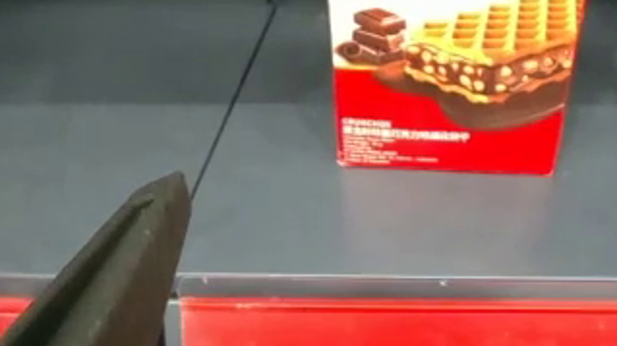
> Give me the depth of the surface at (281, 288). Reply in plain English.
In camera coordinates, the surface at (281, 288) has a depth of 9.3 inches.
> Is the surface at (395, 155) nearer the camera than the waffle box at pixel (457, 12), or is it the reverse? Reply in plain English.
In the comparison between the surface at (395, 155) and the waffle box at pixel (457, 12), the closer to the camera is the waffle box at pixel (457, 12).
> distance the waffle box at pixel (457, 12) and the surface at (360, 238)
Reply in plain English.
A string stretched from the waffle box at pixel (457, 12) to the surface at (360, 238) would measure 3.8 inches.
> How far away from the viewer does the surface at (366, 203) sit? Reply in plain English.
The range from the camera to the surface at (366, 203) is 10.6 inches.
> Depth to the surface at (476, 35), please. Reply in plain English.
The estimated depth of the surface at (476, 35) from the camera is 9.6 inches.
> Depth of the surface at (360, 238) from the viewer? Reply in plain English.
In this image, the depth of the surface at (360, 238) is roughly 9.9 inches.
